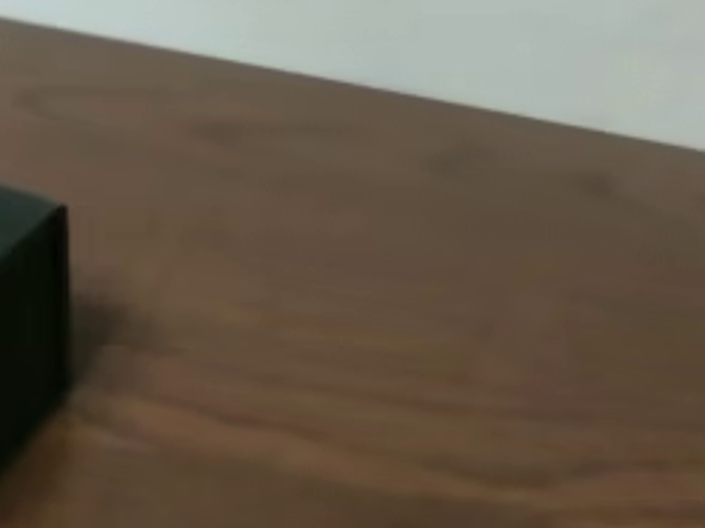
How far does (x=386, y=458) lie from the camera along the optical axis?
33.8cm

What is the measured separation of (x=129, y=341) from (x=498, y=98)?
0.326 m

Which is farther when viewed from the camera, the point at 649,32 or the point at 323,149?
the point at 649,32

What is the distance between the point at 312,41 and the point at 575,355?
29.3 centimetres

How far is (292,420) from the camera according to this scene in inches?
13.73

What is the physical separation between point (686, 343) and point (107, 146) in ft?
1.009

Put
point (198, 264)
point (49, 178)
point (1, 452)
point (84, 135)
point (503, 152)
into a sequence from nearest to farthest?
point (1, 452) < point (198, 264) < point (49, 178) < point (84, 135) < point (503, 152)

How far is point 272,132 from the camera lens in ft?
1.753

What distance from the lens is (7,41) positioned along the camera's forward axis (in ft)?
1.910

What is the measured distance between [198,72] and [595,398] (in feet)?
1.099

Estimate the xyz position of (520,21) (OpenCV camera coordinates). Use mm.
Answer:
(107, -154, 574)

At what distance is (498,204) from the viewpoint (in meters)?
0.501

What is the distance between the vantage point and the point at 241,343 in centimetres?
38.0

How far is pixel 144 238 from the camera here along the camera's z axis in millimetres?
431

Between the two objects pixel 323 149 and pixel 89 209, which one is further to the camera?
pixel 323 149

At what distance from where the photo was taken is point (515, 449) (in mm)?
350

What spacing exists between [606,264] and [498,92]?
0.585ft

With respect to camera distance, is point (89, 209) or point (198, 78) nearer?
point (89, 209)

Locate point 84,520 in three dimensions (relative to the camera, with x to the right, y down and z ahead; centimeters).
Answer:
(-8.3, 8.0, 30.1)

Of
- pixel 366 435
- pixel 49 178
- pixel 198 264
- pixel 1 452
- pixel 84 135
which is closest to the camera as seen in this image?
pixel 1 452

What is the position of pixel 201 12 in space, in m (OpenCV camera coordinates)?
(-0.095, -0.160, 0.590)

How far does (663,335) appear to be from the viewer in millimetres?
421

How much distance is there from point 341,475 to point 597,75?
36.2 centimetres
